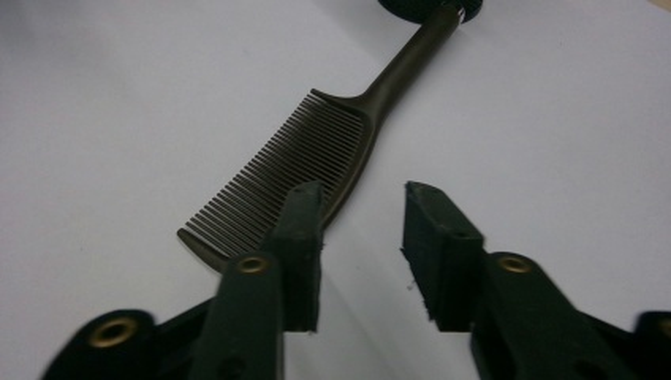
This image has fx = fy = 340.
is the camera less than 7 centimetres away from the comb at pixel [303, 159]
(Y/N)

N

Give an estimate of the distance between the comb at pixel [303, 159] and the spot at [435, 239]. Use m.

0.103

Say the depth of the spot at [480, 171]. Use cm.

17.8

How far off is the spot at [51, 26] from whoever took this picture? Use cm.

22.3

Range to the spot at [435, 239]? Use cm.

7.9

